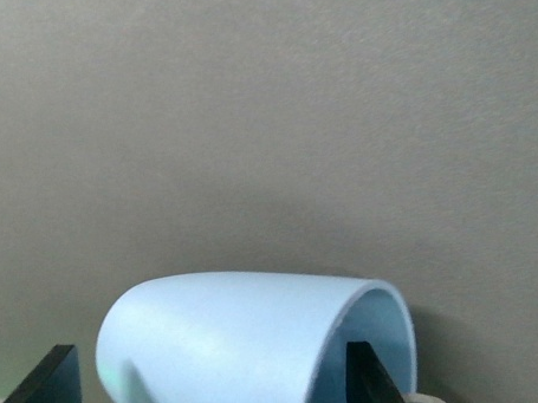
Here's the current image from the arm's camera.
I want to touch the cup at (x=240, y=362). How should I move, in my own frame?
Move 10 millimeters right, 22 millimeters up and 40 millimeters back.

